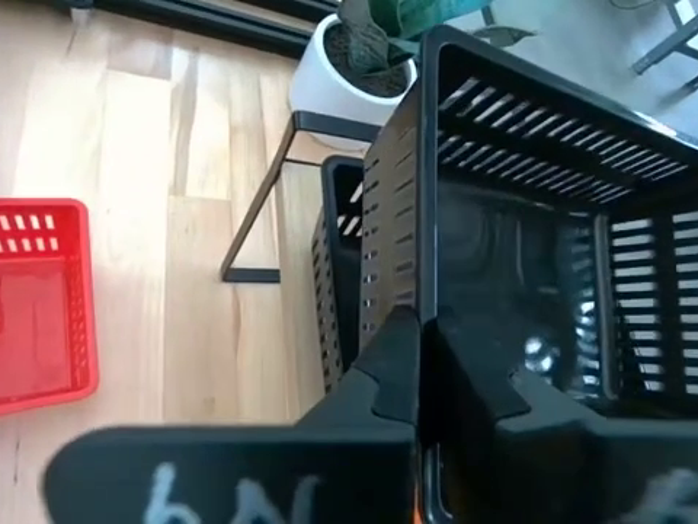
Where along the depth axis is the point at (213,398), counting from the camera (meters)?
0.327
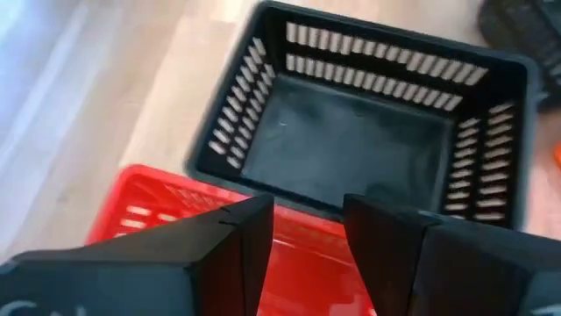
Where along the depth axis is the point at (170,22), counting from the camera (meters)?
0.252
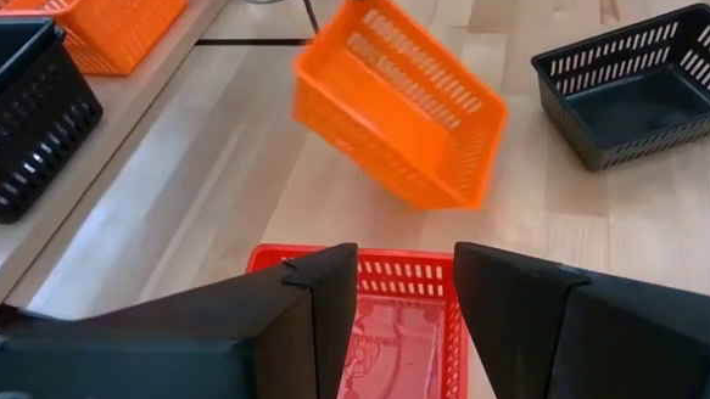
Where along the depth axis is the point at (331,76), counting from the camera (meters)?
0.305
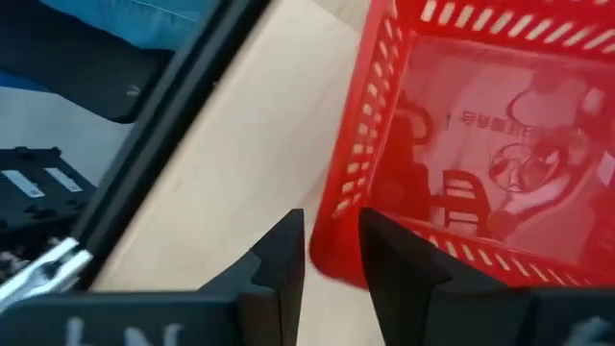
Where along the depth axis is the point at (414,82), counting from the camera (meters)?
0.139
